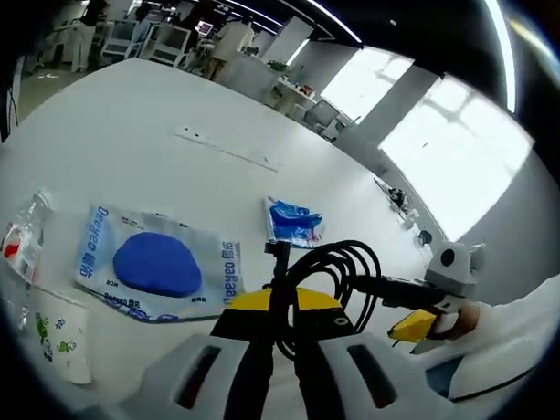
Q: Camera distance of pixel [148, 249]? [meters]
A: About 0.185 m.
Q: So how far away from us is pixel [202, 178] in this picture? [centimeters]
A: About 33.4 cm.
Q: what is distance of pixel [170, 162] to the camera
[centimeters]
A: About 30.8 cm.
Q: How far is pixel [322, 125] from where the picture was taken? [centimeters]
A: About 271.0 cm.
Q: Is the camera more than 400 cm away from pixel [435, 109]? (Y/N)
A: N.
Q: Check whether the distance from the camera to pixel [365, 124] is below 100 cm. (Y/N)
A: N.
